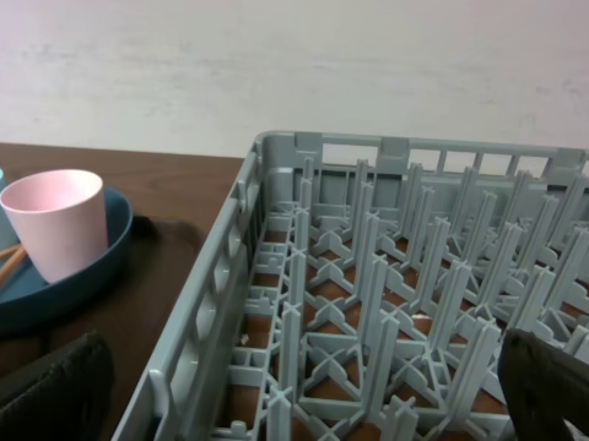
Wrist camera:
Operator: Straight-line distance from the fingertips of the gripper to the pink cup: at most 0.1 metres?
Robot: no
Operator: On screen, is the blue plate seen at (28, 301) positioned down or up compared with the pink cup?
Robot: down
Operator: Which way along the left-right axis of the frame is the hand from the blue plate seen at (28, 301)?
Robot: right
